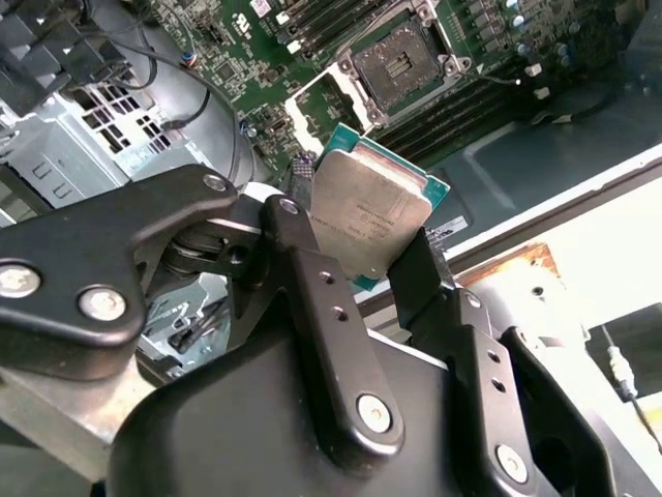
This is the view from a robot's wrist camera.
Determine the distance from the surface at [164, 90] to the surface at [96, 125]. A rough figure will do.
3 inches
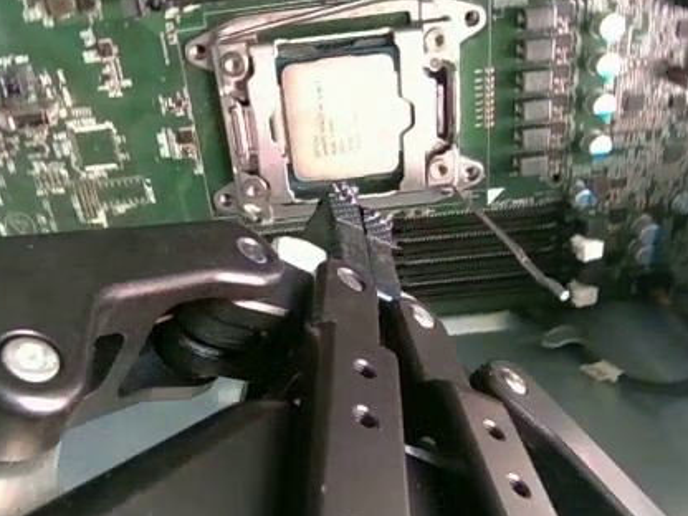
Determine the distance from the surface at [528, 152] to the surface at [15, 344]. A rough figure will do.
8 inches
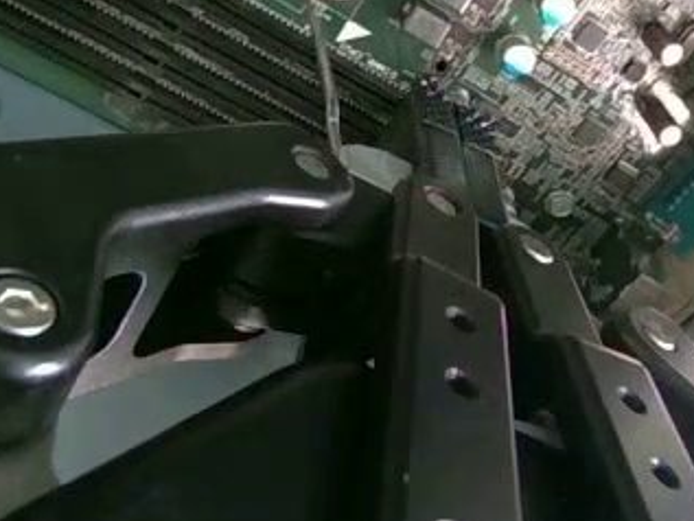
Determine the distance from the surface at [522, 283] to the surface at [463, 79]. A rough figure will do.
4 inches
